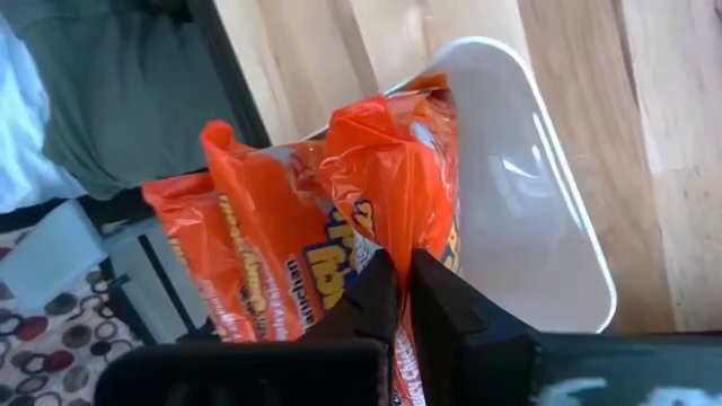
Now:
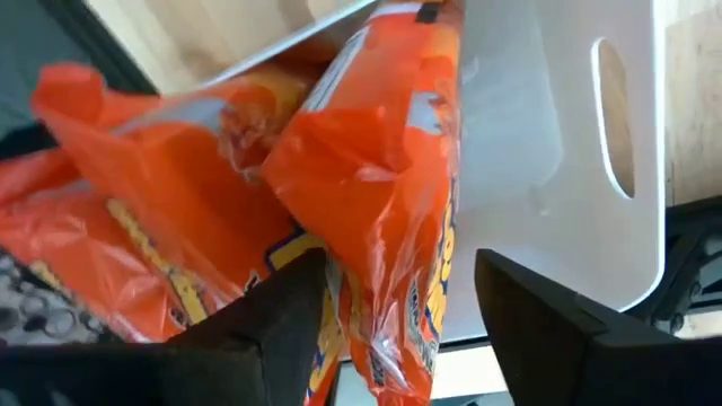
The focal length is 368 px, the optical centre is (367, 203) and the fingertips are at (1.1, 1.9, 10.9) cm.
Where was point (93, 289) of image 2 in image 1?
[197, 258]
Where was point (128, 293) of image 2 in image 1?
[216, 267]
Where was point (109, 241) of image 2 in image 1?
[215, 233]
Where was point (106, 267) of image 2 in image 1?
[208, 246]
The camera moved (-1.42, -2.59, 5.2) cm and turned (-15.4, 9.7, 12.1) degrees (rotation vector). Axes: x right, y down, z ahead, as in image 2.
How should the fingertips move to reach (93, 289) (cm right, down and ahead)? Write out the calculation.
In image 1: (197, 258)
Lens distortion: small
Corrected for the turn = (197, 258) rotated by (15.4, -9.7, -12.1) degrees = (125, 204)
Shift in y = 204 - 289 = -85 px
Pixels from centre = 204 - 203 = 1 px
Depth = (focal length * move down - pixels from centre * move ahead) / shift = (368 * (-2.59) - 1 * 5.2) / (-85) = (-953.12 - 5.2) / (-85) = -958.32 / (-85) = 11.3 cm
Right of the camera = (x - centre x) * depth / focal length = (93 - 367) * 11.3 / 368 = -8.4 cm
Down from the camera = (y - centre y) * depth / focal length = (289 - 203) * 11.3 / 368 = 2.6 cm
From the fingertips = (right, down, depth) - fingertips = (-8.4, 2.6, 11.3) - (1.1, 1.9, 10.9) = (-9.5, 0.7, 0.4) cm
Between the fingers? no
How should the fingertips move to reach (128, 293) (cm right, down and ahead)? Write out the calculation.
In image 1: (216, 267)
Lens distortion: small
Corrected for the turn = (216, 267) rotated by (15.4, -9.7, -12.1) degrees = (150, 208)
Shift in y = 208 - 293 = -85 px
Pixels from centre = 208 - 203 = 5 px
Depth = (focal length * move down - pixels from centre * move ahead) / shift = (368 * (-2.59) - 5 * 5.2) / (-85) = (-953.12 - 26) / (-85) = -979.12 / (-85) = 11.5 cm
Right of the camera: about -7.6 cm
Down from the camera: about 2.9 cm
From the fingertips = (right, down, depth) - fingertips = (-7.6, 2.9, 11.5) - (1.1, 1.9, 10.9) = (-8.7, 1.0, 0.6) cm
Between the fingers? no
